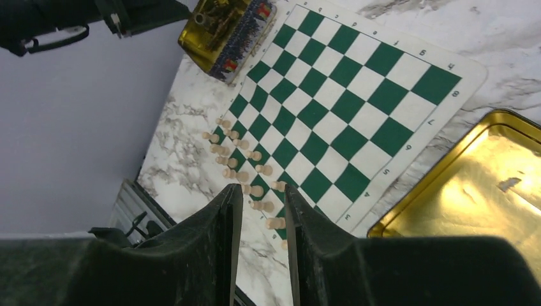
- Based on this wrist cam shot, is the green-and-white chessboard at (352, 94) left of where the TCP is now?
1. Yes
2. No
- 2. No
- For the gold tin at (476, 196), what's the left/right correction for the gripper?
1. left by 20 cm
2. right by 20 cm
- 2. right by 20 cm
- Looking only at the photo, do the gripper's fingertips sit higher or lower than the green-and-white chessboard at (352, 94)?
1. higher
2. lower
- 2. lower
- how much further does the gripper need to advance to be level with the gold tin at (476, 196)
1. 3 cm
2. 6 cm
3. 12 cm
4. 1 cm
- 2. 6 cm
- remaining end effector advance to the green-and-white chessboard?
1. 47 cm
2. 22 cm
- 2. 22 cm
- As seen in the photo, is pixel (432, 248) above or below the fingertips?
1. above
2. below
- 2. below
